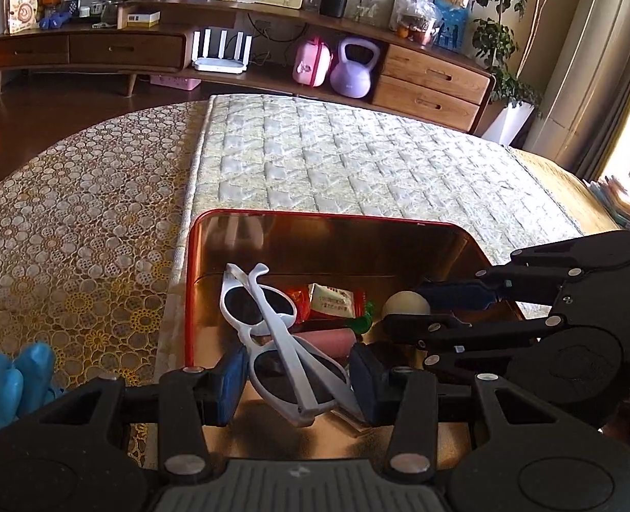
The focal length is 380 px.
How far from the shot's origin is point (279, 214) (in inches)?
8.49

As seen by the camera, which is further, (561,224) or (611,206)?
(611,206)

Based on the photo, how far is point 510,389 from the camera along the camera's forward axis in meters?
0.085

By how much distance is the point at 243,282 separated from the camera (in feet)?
0.614

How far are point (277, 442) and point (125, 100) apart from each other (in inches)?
68.43

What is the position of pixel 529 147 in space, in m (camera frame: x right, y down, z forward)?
(1.133, -0.566, 1.735)

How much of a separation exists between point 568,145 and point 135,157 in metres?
1.955

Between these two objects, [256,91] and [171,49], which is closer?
[171,49]

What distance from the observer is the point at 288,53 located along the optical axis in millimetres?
1666

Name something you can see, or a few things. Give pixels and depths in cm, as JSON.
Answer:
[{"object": "low wooden cabinet", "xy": [429, 82], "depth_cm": 149.7}, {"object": "purple kettlebell", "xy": [353, 75], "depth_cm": 149.7}, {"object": "pink case", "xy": [312, 64], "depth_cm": 146.8}, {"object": "quilted mat", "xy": [353, 163], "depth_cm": 41.6}, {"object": "white router", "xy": [220, 66], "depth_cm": 151.4}]

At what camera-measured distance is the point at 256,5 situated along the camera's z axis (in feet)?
4.672

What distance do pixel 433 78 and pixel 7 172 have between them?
5.661 ft

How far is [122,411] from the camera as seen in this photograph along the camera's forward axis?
80mm

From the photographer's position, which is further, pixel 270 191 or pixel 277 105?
pixel 277 105

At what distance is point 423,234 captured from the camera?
25.1 cm

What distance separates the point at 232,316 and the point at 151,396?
86mm

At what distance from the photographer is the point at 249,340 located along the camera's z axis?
0.162 metres

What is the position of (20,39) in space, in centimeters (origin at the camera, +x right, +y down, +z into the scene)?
(-138.5, -104.2, 119.4)
